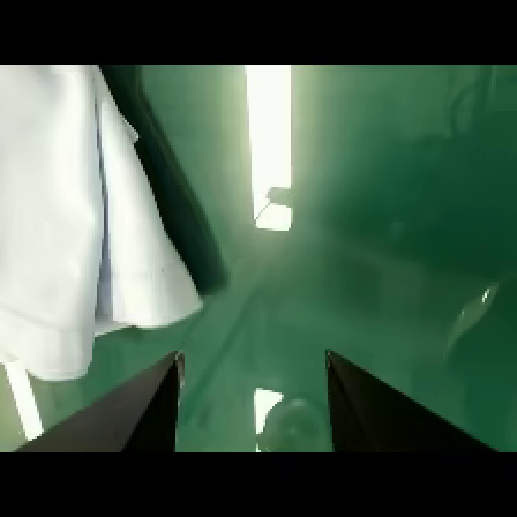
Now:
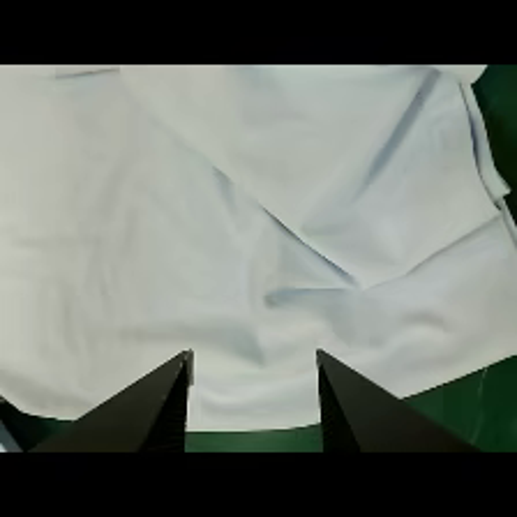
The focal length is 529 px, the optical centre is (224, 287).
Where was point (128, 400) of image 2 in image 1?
on the gripper
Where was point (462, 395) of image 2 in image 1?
out of view
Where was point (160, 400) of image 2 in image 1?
on the gripper
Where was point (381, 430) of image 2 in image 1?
on the gripper
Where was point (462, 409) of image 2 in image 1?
out of view
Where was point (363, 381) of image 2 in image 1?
on the gripper
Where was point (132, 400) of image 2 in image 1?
on the gripper
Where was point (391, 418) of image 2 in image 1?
on the gripper
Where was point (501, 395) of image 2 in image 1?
out of view
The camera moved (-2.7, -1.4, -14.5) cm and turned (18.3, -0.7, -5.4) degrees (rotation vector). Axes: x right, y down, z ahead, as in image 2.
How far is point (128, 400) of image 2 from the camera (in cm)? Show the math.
Same point in image 1: it moves with the camera, so can't triangulate
Depth: about 12.5 cm
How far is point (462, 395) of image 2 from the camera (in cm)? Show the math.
Same point in image 1: out of view, so can't triangulate
Depth: about 31.6 cm
